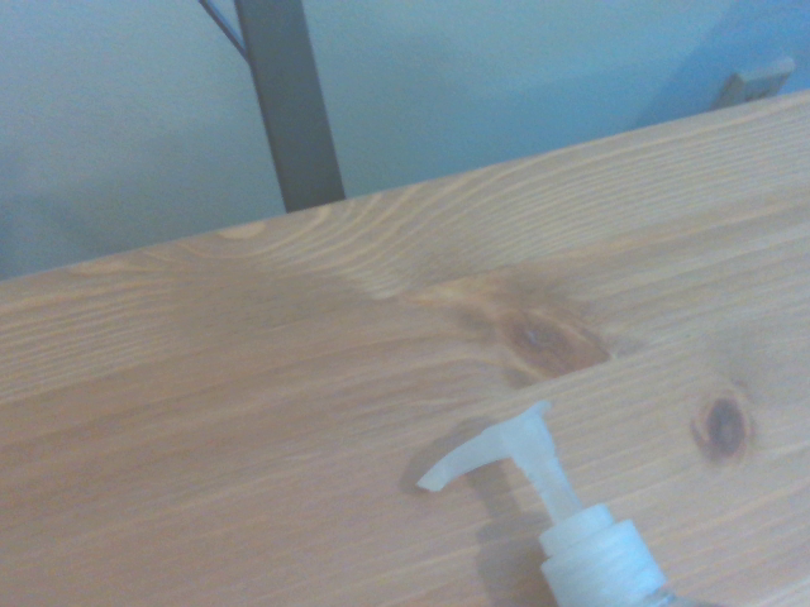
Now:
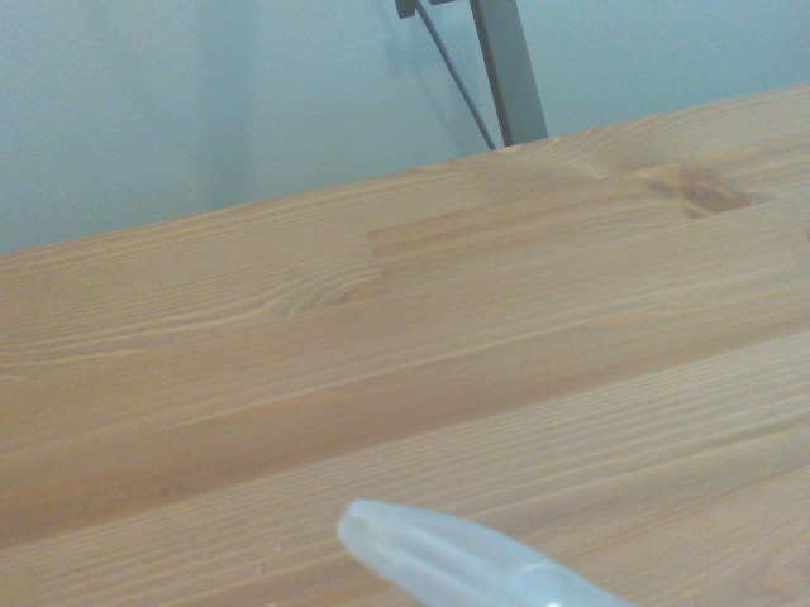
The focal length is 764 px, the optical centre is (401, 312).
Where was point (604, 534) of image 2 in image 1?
out of view
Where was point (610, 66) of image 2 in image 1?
out of view
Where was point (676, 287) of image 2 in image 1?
[475, 541]
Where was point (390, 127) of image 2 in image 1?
[163, 53]
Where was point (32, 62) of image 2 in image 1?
out of view
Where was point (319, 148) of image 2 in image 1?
[58, 82]
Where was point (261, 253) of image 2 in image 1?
out of view
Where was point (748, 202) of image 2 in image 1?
[605, 355]
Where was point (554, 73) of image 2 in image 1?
out of view
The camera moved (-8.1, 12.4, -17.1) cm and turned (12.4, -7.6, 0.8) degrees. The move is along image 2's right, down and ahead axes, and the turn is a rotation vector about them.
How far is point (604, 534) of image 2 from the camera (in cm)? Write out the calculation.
In image 1: out of view, so can't triangulate
Depth by eye: about 29.1 cm
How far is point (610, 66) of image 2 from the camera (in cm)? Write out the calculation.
In image 1: out of view, so can't triangulate
Depth by eye: about 78.2 cm
